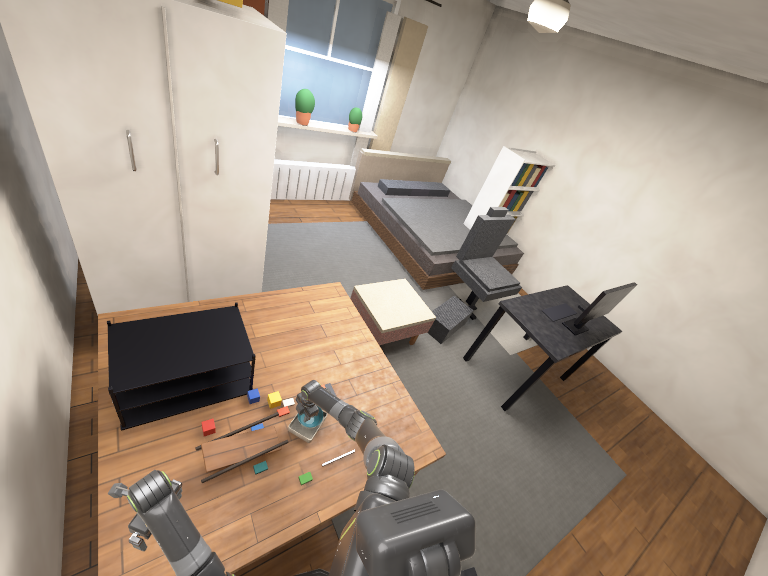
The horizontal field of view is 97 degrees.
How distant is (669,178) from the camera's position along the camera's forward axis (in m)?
3.163

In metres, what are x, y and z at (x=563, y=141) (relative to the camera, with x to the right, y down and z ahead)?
(2.074, -1.693, 3.907)

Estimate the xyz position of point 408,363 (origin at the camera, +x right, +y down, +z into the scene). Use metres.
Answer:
(0.217, 0.669, 2.995)

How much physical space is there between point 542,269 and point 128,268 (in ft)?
13.879

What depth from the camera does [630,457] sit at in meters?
2.968

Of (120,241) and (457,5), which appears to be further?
(457,5)

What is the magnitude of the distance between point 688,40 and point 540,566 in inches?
139.94

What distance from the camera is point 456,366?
10.302 ft

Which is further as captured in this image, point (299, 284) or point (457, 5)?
point (457, 5)

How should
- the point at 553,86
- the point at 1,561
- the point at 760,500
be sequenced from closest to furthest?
the point at 1,561 < the point at 760,500 < the point at 553,86

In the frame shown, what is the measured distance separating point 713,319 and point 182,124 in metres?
4.306

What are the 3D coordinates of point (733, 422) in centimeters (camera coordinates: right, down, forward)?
(311.6, 119.9, 301.4)

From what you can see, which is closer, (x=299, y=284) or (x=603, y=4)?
(x=603, y=4)

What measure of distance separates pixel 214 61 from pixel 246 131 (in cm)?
32.7

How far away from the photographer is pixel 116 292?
2.032m

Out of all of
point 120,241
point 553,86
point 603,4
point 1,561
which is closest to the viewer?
point 1,561

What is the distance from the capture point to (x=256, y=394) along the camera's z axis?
60.77 inches

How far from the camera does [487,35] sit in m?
4.540

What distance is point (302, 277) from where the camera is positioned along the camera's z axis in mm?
3423

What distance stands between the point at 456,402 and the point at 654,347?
88.54 inches

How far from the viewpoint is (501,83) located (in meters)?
4.461

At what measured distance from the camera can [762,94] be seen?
8.637 ft

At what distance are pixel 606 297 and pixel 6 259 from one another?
3359 mm
